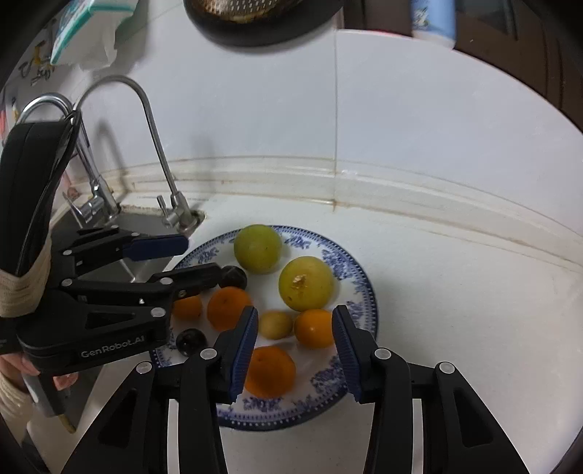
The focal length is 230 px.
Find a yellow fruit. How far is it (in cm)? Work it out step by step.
Location: (306, 280)
Opposite edges: (278, 287), (334, 278)
Size in the image = √((334 − 278)² + (287 − 278)²) = 57 px
Actual size ≈ 4.6 cm
Depth = focal length × actual size / size in the image = 230 × 4.6 / 57 = 18.6 cm
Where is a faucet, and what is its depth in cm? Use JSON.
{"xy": [181, 216], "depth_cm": 30.6}
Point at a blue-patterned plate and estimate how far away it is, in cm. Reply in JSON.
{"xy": [320, 385], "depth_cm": 14.2}
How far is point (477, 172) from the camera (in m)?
0.22
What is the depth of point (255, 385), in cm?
12.8
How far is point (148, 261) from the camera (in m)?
0.28
